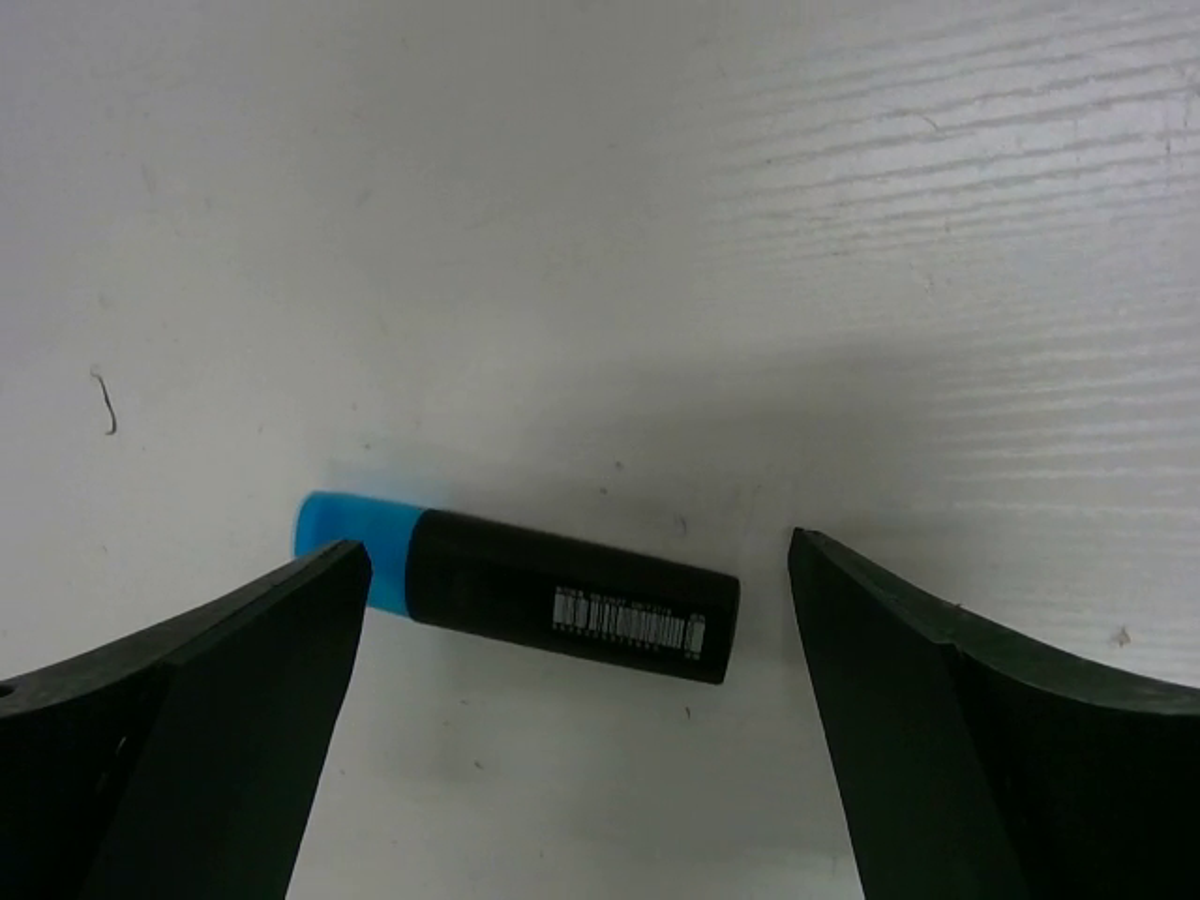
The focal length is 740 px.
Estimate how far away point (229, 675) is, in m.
0.094
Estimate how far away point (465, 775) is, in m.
0.193
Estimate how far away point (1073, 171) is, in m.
0.126
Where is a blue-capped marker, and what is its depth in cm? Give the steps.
Location: (464, 572)
Edge pixels: (295, 536), (734, 633)
Size in the image = √((734 - 295)² + (633 - 536)²) = 450 px
Actual size ≈ 10.4 cm
Depth = focal length × actual size / size in the image = 740 × 10.4 / 450 = 17.1 cm
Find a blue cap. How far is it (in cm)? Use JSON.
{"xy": [330, 516], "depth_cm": 17.4}
